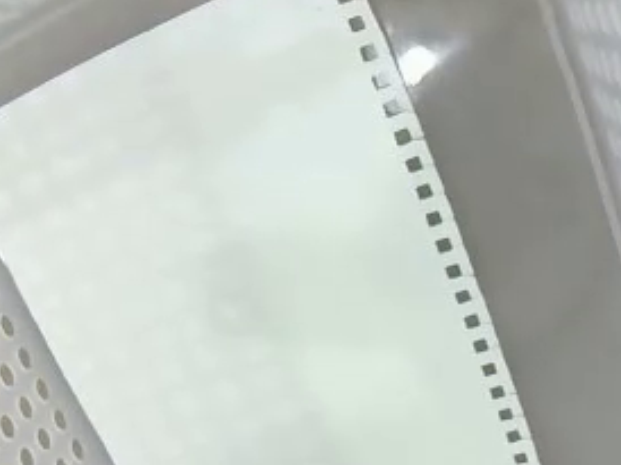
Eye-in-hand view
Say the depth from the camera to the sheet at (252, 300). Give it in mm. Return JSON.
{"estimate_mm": 252}
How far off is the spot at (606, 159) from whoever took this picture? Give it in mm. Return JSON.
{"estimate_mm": 220}
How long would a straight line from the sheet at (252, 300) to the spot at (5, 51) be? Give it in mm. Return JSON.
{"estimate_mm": 109}
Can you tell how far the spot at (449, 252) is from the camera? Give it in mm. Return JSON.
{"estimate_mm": 237}
